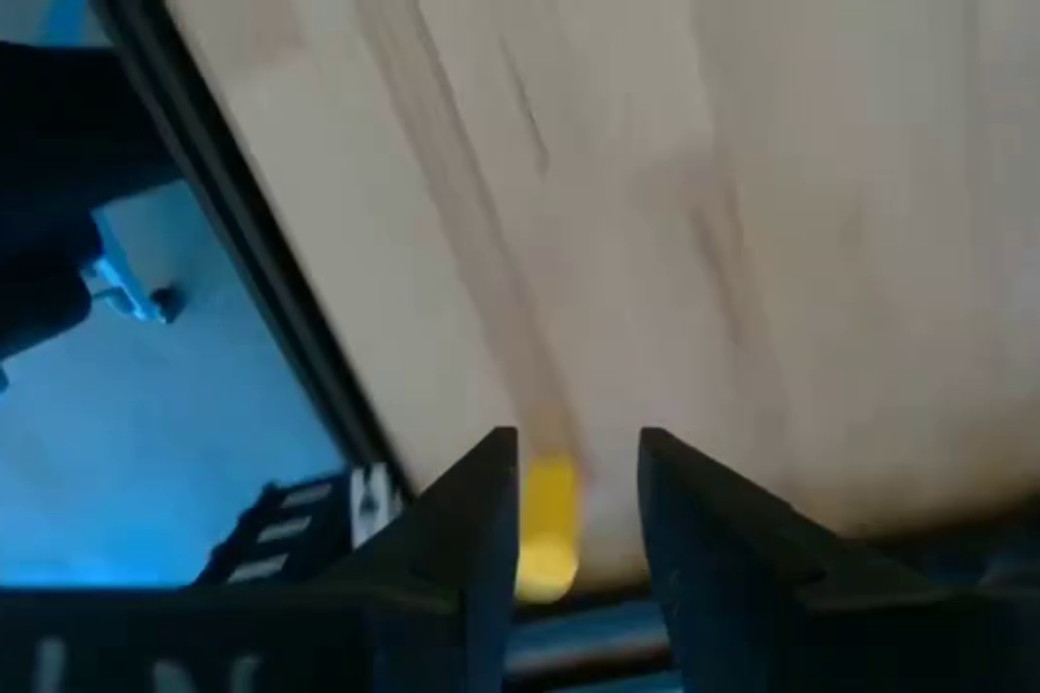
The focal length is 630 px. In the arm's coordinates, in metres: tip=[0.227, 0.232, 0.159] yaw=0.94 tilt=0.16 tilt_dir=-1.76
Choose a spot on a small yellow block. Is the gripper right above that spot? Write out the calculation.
Small yellow block: pixel (547, 520)
Spot straight below the gripper: (608, 225)
Offset right in the image: about -0.019 m
Offset up in the image: about -0.123 m
Image right, in the arm's axes = (cos(yaw), sin(yaw)) = (cos(0.94), sin(0.94)) = (0.590, 0.808)
Image up, in the arm's axes = (-sin(yaw), cos(yaw)) = (-0.808, 0.590)
Move = offset right * image right + offset up * image up = -0.019 * (0.590, 0.808) + (-0.123) * (-0.808, 0.590) = (0.088, -0.088) m
Target = tip + move = (0.227, 0.232) + (0.088, -0.088) = (0.315, 0.144) m
Length of the move = sqrt(0.088^2 + (-0.088)^2) = 0.124 m
Lined up (within 0.02 m)? 0.124 >= 0.02, so no
